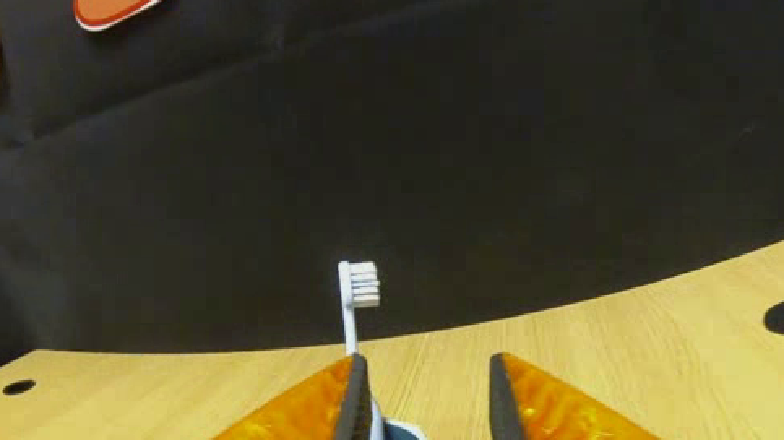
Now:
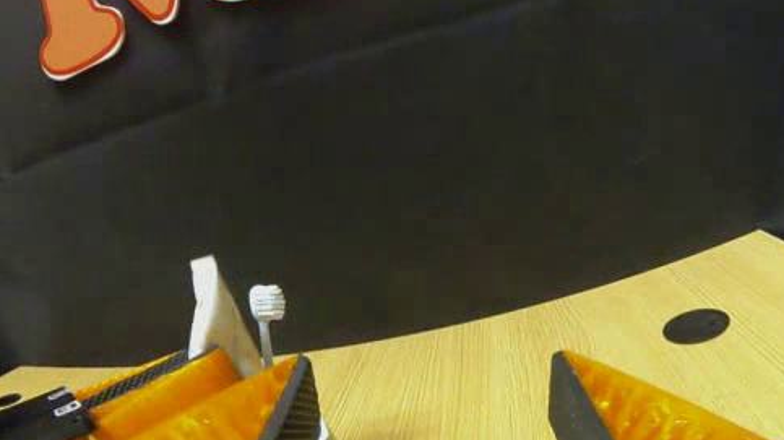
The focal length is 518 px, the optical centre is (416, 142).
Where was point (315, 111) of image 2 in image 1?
[390, 68]
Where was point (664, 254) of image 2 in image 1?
[753, 240]
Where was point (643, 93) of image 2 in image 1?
[744, 63]
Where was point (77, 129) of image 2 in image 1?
[113, 86]
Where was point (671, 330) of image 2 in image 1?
[771, 320]
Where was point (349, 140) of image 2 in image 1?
[428, 102]
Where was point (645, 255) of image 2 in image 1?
[734, 241]
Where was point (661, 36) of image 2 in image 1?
[763, 3]
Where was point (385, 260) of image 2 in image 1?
[457, 240]
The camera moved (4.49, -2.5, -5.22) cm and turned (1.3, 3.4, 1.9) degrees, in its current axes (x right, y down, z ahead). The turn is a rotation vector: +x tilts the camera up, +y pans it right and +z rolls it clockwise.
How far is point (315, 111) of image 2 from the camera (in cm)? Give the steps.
Same point in image 1: (390, 68)
Lens distortion: too large to triangulate
Depth ≈ 46.9 cm
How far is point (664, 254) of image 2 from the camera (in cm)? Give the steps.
Same point in image 1: (753, 240)
Lens distortion: too large to triangulate
Depth ≈ 49.0 cm
